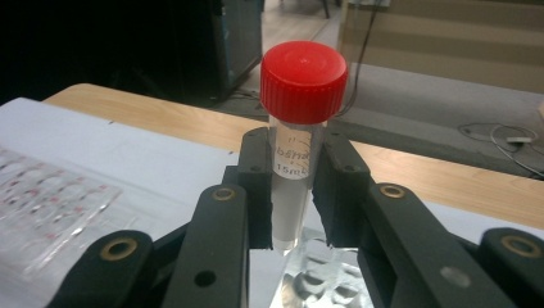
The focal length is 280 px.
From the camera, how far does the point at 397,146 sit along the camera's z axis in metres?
1.43

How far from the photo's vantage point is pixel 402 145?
1435mm

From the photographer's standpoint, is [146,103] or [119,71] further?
[119,71]

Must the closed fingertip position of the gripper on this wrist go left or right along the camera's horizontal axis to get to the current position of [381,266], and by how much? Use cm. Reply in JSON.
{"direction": "right", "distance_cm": 2.0}

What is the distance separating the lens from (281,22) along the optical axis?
9.503 ft

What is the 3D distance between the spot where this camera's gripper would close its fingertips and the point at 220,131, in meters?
0.33

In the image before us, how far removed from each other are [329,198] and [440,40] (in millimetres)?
1393

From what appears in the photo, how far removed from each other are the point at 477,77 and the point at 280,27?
198.5 centimetres

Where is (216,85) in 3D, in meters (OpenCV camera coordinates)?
(-0.306, -0.376, 1.534)

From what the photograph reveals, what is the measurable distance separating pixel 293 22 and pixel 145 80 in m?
1.96

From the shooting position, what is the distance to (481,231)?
271 mm

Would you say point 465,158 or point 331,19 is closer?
point 465,158

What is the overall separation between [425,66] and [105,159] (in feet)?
4.45

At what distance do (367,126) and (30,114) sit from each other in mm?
1459

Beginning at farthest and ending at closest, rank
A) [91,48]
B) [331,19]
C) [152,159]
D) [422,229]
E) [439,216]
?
[331,19] → [91,48] → [152,159] → [439,216] → [422,229]

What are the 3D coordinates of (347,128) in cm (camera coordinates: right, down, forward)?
(41.6, -13.7, 154.4)

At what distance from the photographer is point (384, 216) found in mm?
64

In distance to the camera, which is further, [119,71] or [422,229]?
[119,71]

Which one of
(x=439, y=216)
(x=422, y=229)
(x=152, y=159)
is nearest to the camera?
(x=422, y=229)

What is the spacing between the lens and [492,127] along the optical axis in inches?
61.25

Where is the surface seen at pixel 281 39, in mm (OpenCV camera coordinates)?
(89, -1044, 2536)

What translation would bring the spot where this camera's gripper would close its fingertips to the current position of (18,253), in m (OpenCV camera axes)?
(-0.177, 0.060, 0.072)

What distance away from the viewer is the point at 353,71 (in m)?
1.45

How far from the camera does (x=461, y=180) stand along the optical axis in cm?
35.0

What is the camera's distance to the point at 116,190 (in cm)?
22.2

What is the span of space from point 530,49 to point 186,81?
1.55 metres

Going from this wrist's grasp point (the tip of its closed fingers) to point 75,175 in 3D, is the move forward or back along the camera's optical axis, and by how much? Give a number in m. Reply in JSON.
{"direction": "forward", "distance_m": 0.123}
